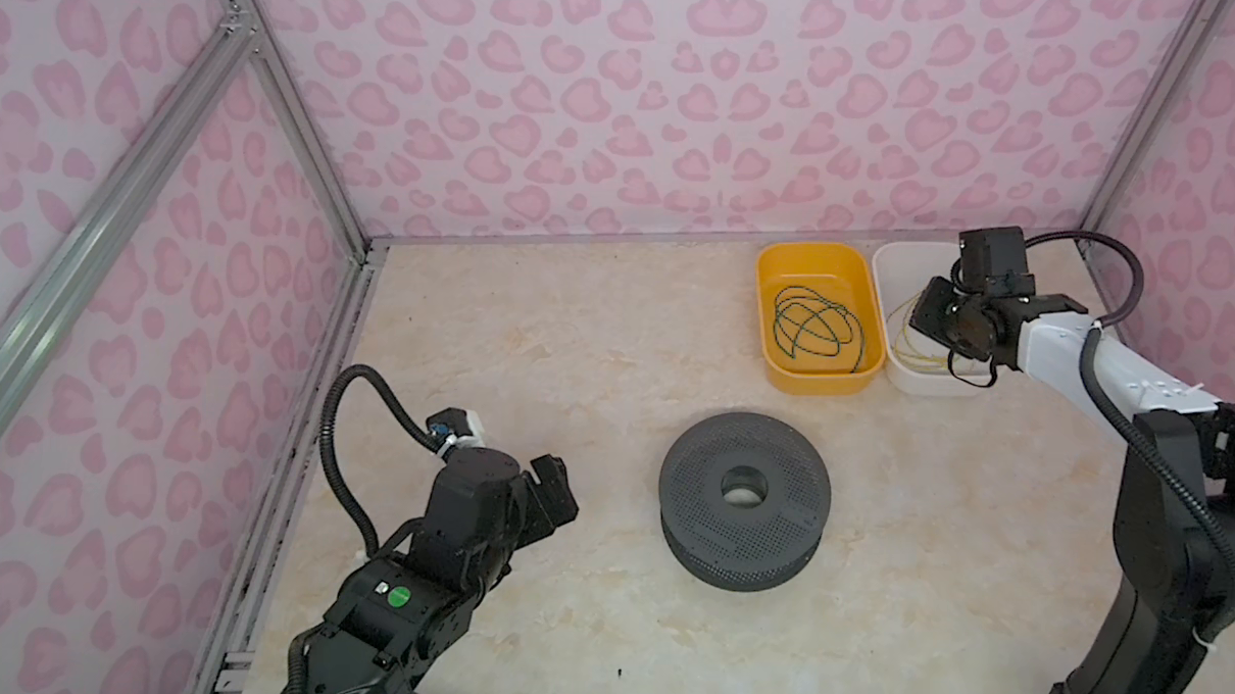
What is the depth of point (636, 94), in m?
1.069
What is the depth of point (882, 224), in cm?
125.7
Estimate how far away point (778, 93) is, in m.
1.073
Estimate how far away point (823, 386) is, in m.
1.057
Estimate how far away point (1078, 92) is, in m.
1.067
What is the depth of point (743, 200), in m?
1.216
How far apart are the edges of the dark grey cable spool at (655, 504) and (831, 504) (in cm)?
20.1
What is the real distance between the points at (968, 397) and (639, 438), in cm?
44.8
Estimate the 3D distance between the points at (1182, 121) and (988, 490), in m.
0.574
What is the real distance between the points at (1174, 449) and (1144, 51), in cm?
73.5
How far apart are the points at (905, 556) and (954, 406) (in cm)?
23.0
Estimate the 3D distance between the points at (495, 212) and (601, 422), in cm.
41.3
